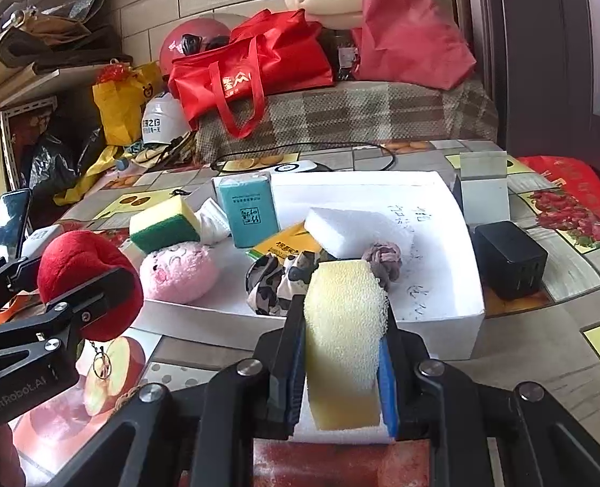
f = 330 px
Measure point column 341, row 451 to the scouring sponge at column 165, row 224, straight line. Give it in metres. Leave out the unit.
0.219
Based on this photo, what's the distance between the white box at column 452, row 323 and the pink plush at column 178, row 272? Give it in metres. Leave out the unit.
0.201
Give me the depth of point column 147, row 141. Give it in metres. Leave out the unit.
0.898
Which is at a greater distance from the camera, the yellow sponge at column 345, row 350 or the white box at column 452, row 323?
white box
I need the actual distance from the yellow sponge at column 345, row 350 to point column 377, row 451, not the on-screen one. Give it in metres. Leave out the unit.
0.094
